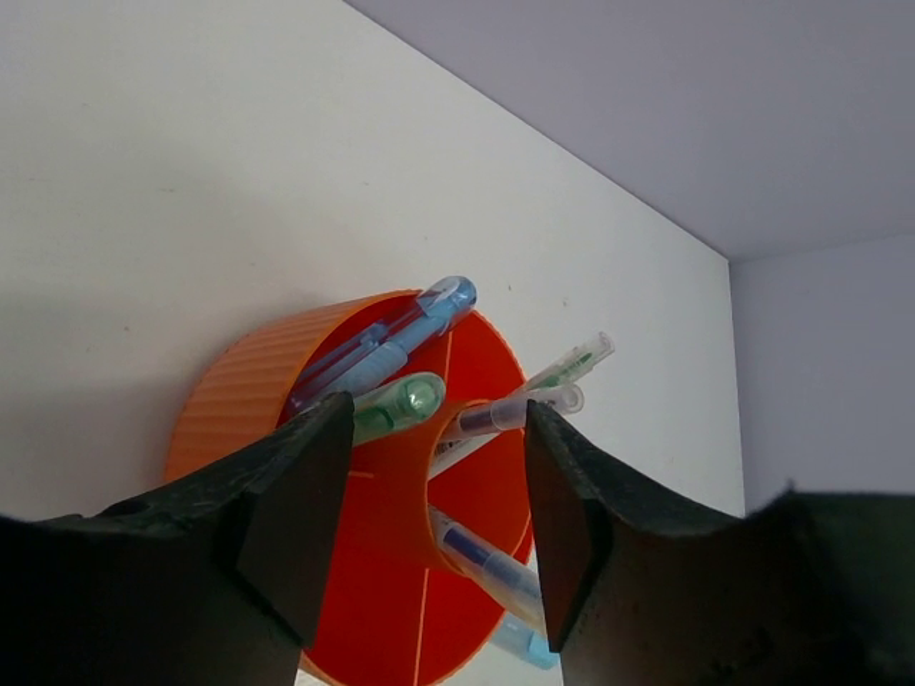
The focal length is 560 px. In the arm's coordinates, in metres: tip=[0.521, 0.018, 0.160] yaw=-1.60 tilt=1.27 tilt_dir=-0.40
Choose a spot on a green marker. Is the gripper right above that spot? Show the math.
Green marker: pixel (398, 406)
Going straight down, the gripper lands at: (409, 413)
Offset right in the picture: about -0.003 m
Offset up in the picture: about 0.002 m
Picture right, in the arm's axes = (cos(yaw), sin(yaw)) = (cos(-1.60), sin(-1.60)) = (-0.029, -1.000)
Picture up, in the arm's axes = (-sin(yaw), cos(yaw)) = (1.000, -0.029)
Move = offset right * picture right + offset up * picture up = -0.003 * (-0.029, -1.000) + 0.002 * (1.000, -0.029) = (0.002, 0.003) m
Target = tip + move = (0.521, 0.018) + (0.002, 0.003) = (0.523, 0.021) m
Distance to move = sqrt(0.002^2 + 0.003^2) = 0.004 m
Lined up (within 0.02 m)? 0.004 < 0.02, so yes
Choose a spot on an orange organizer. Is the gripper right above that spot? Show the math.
Orange organizer: pixel (405, 620)
Going straight down, the gripper lands at: (409, 413)
Offset right in the picture: about 0.052 m
Offset up in the picture: about -0.072 m
Picture right, in the arm's axes = (cos(yaw), sin(yaw)) = (cos(-1.60), sin(-1.60)) = (-0.029, -1.000)
Picture up, in the arm's axes = (-sin(yaw), cos(yaw)) = (1.000, -0.029)
Move = offset right * picture right + offset up * picture up = 0.052 * (-0.029, -1.000) + (-0.072) * (1.000, -0.029) = (-0.074, -0.050) m
Target = tip + move = (0.521, 0.018) + (-0.074, -0.050) = (0.447, -0.032) m
Distance to move = sqrt((-0.074)^2 + (-0.050)^2) = 0.089 m
Lined up (within 0.02 m)? 0.089 >= 0.02, so no
